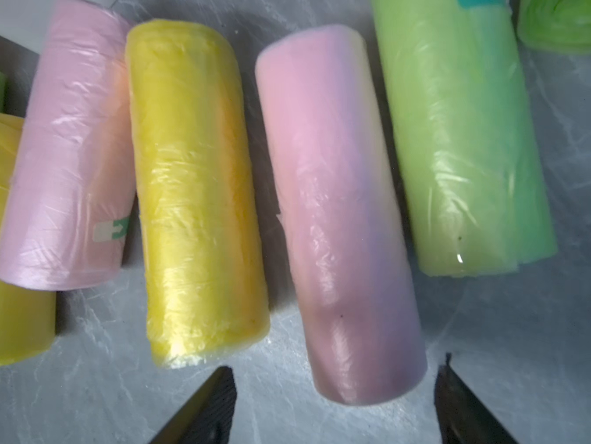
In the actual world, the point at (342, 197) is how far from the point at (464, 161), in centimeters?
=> About 4.2 cm.
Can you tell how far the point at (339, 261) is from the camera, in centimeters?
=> About 10.4 cm.
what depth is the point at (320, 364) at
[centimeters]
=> About 10.9 cm.
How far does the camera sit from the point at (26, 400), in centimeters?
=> About 22.1 cm.
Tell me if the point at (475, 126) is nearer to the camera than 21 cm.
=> Yes.
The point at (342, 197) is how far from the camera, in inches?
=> About 4.1 in.
